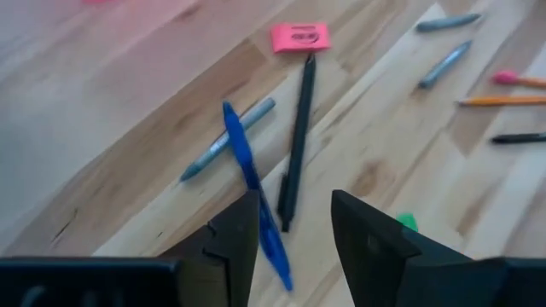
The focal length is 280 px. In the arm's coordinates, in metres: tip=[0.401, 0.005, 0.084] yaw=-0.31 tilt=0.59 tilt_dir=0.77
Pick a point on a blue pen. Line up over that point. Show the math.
Blue pen: pixel (270, 235)
Where the gripper would land: (249, 202)
Offset right in the picture ≈ 0.015 m
Offset up in the picture ≈ -0.025 m
Picture right, in the arm's axes = (cos(yaw), sin(yaw)) = (cos(-0.31), sin(-0.31)) = (0.952, -0.305)
Picture up, in the arm's axes = (-sin(yaw), cos(yaw)) = (0.305, 0.952)
Move = offset right · picture right + offset up · picture up = 0.015 · (0.952, -0.305) + (-0.025) · (0.305, 0.952) = (0.007, -0.028) m
Target = tip + move = (0.401, 0.005) + (0.007, -0.028) = (0.408, -0.023) m
Length of the move = √(0.007² + (-0.028)²) = 0.029 m
Lined up already (within 0.02 m)? 0.029 ≥ 0.02, so no
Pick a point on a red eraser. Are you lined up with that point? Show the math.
Red eraser: pixel (296, 37)
Where the gripper would land: (249, 202)
Offset right in the picture ≈ 0.035 m
Offset up in the picture ≈ 0.132 m
Picture right, in the arm's axes = (cos(yaw), sin(yaw)) = (cos(-0.31), sin(-0.31)) = (0.952, -0.305)
Picture up, in the arm's axes = (-sin(yaw), cos(yaw)) = (0.305, 0.952)
Move = offset right · picture right + offset up · picture up = 0.035 · (0.952, -0.305) + 0.132 · (0.305, 0.952) = (0.074, 0.115) m
Target = tip + move = (0.401, 0.005) + (0.074, 0.115) = (0.475, 0.120) m
Length of the move = √(0.074² + 0.115²) = 0.137 m
Lined up (within 0.02 m)? 0.137 ≥ 0.02, so no
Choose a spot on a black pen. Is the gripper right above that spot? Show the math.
Black pen: pixel (291, 178)
Where the gripper would land: (249, 202)
Offset right in the picture ≈ 0.031 m
Offset up in the picture ≈ 0.017 m
Picture right, in the arm's axes = (cos(yaw), sin(yaw)) = (cos(-0.31), sin(-0.31)) = (0.952, -0.305)
Picture up, in the arm's axes = (-sin(yaw), cos(yaw)) = (0.305, 0.952)
Move = offset right · picture right + offset up · picture up = 0.031 · (0.952, -0.305) + 0.017 · (0.305, 0.952) = (0.035, 0.007) m
Target = tip + move = (0.401, 0.005) + (0.035, 0.007) = (0.436, 0.012) m
Length of the move = √(0.035² + 0.007²) = 0.036 m
Lined up (within 0.02 m)? 0.036 ≥ 0.02, so no
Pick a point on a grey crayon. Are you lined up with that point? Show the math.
Grey crayon: pixel (258, 111)
Where the gripper would land: (249, 202)
Offset right in the picture ≈ 0.006 m
Offset up in the picture ≈ 0.068 m
Picture right, in the arm's axes = (cos(yaw), sin(yaw)) = (cos(-0.31), sin(-0.31)) = (0.952, -0.305)
Picture up, in the arm's axes = (-sin(yaw), cos(yaw)) = (0.305, 0.952)
Move = offset right · picture right + offset up · picture up = 0.006 · (0.952, -0.305) + 0.068 · (0.305, 0.952) = (0.026, 0.063) m
Target = tip + move = (0.401, 0.005) + (0.026, 0.063) = (0.427, 0.068) m
Length of the move = √(0.026² + 0.063²) = 0.068 m
Lined up (within 0.02 m)? 0.068 ≥ 0.02, so no
